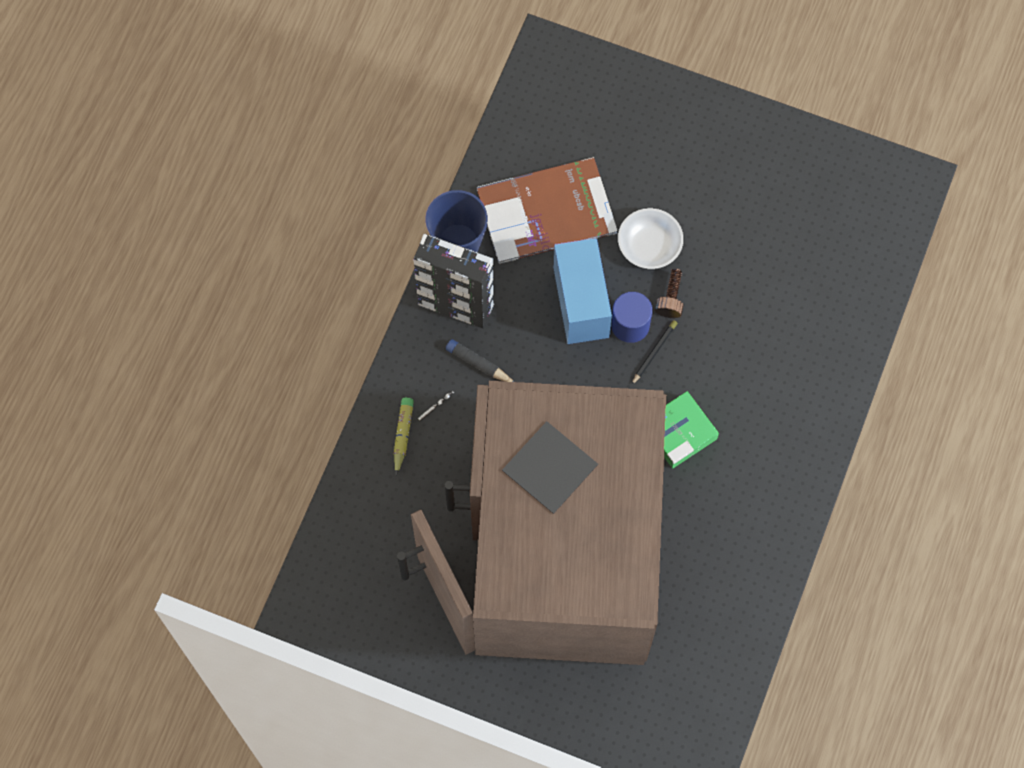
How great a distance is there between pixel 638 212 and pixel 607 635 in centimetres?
65.9

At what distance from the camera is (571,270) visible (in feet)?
9.688

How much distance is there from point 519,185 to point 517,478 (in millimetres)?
546

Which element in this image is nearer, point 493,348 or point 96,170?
point 493,348

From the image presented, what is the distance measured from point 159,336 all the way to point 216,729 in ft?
2.359

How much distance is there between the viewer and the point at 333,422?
379.7cm

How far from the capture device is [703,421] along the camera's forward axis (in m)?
2.942

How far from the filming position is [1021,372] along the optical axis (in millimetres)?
3829

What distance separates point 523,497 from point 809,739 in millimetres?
1127

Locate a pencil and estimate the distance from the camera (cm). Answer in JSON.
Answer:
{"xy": [655, 351], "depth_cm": 299.6}

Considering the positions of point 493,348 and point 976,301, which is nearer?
point 493,348

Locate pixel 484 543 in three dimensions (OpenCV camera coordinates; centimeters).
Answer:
(-3.4, 19.9, 268.5)

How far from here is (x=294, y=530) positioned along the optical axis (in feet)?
12.245

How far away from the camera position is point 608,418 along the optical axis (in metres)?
2.739

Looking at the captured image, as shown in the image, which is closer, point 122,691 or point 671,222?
point 671,222

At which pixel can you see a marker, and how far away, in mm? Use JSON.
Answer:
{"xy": [476, 361], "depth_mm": 2981}

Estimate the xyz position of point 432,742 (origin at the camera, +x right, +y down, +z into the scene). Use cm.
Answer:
(-9.1, 41.2, 246.8)

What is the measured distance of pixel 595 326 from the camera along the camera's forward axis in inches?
116.49

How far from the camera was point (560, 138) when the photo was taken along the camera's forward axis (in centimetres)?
311.2
